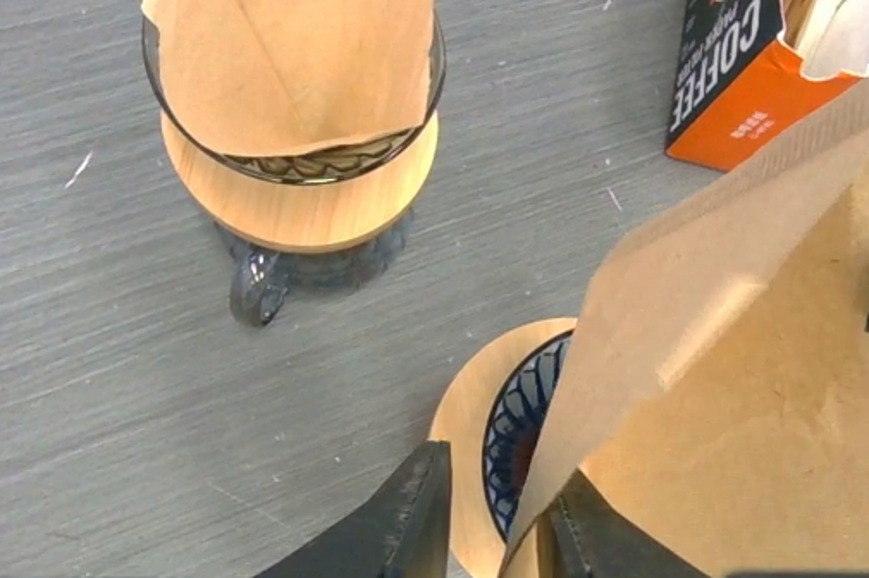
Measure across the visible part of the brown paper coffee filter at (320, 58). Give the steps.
Real size ≈ 9.0 cm
Opposite edges: (160, 58), (427, 58)
Apparent size = 427 − 160 = 267 px
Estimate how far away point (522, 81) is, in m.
0.471
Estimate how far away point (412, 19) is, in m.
0.267
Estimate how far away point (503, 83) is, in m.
0.468
